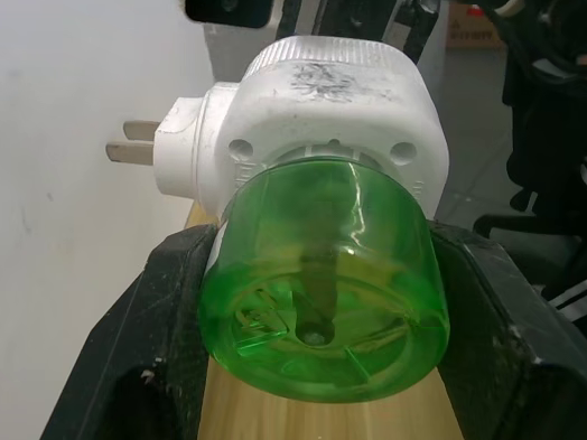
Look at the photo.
Prompt: What's the depth to the spot at (384, 325)?
A. 15.2 cm
B. 3.6 cm
C. 7.4 cm
D. 31.2 cm
Response: C

Prompt: need distance the spot at (384, 325) to the spot at (252, 148)
A. 9.4 cm
B. 4.4 cm
Response: B

Prompt: Find the distance between the spot at (234, 357) and the camera.
A. 8.0 cm
B. 5.3 cm
Response: A

Prompt: Is the spot at (174, 366) nearer the camera than the spot at (418, 147), or is it the reverse?
A. the spot at (418, 147)
B. the spot at (174, 366)
Response: B

Prompt: how far between the spot at (162, 128) and the spot at (174, 366)
A. 11.3 cm
B. 3.5 cm
C. 6.3 cm
D. 2.0 cm
Response: C

